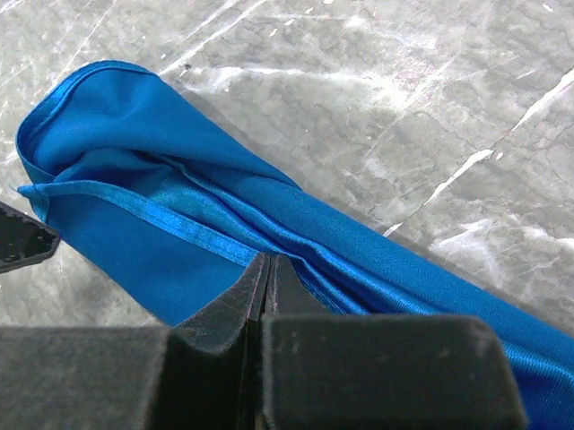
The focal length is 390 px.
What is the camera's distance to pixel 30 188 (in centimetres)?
18.1

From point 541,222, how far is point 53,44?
299mm

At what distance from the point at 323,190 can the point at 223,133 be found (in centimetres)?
5.0

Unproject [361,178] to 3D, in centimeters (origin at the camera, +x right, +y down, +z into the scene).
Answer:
(3.0, -1.4, 15.5)

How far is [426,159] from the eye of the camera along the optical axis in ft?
0.48

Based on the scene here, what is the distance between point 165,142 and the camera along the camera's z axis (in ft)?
0.55

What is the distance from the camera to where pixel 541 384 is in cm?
11.2

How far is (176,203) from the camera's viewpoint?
17.3 cm

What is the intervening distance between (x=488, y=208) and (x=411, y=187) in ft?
0.09

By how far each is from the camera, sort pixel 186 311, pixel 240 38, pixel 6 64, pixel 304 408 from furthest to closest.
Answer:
pixel 6 64, pixel 240 38, pixel 186 311, pixel 304 408

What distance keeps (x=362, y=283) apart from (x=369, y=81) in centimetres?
8.5

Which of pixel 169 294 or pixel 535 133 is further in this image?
pixel 169 294

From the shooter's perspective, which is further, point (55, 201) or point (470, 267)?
point (55, 201)

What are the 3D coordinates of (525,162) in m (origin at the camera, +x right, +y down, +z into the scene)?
(0.082, -0.018, 0.133)

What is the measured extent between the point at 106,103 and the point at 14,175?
108mm

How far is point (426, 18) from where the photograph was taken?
6.23 inches

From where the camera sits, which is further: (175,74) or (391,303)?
(175,74)

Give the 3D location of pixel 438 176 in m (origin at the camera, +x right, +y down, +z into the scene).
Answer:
(0.056, -0.014, 0.144)

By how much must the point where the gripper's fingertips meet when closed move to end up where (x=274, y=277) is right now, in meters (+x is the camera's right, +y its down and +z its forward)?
(0.002, 0.000, -0.035)

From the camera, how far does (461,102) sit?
0.15 meters

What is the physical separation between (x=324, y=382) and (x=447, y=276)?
0.372 feet

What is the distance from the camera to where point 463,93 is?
0.480 ft

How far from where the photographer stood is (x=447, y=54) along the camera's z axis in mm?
152

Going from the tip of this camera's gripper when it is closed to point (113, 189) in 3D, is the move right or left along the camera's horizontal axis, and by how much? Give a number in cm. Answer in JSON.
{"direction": "left", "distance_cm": 7.2}

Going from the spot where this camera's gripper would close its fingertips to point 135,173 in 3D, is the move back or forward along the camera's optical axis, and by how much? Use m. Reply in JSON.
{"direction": "forward", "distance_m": 0.030}

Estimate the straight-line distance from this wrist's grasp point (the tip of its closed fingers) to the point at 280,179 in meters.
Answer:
0.04

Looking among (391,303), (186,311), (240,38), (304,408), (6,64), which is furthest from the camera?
(6,64)
